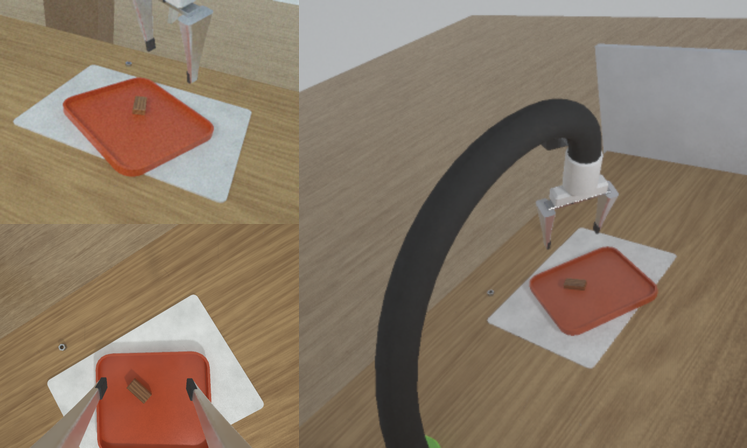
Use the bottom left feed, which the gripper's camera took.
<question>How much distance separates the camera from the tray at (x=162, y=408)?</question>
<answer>about 26.4 centimetres</answer>
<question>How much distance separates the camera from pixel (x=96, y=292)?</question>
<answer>about 28.7 centimetres</answer>
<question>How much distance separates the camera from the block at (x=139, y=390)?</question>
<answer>about 25.6 centimetres</answer>
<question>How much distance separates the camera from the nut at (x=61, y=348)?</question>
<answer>about 28.6 centimetres</answer>
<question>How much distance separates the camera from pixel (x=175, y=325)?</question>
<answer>about 27.0 centimetres</answer>
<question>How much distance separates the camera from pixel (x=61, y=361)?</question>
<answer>about 28.9 centimetres</answer>
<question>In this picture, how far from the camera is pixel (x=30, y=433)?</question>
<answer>about 29.0 centimetres</answer>
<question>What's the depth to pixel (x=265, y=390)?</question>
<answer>about 25.6 centimetres</answer>
